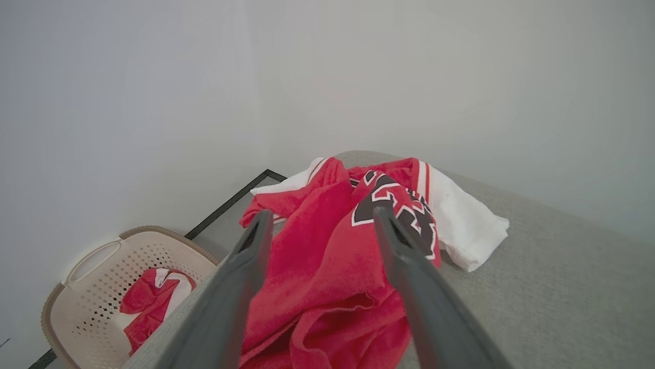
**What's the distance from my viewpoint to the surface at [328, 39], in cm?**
~46.0cm

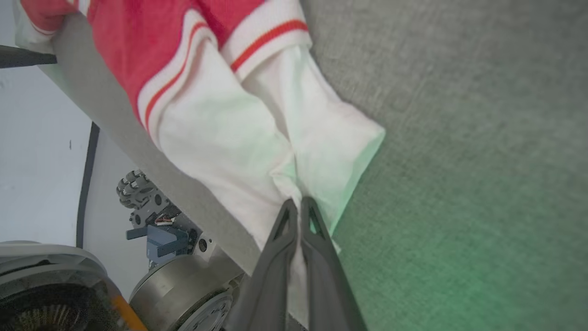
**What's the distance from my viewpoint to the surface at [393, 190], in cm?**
~8.6cm

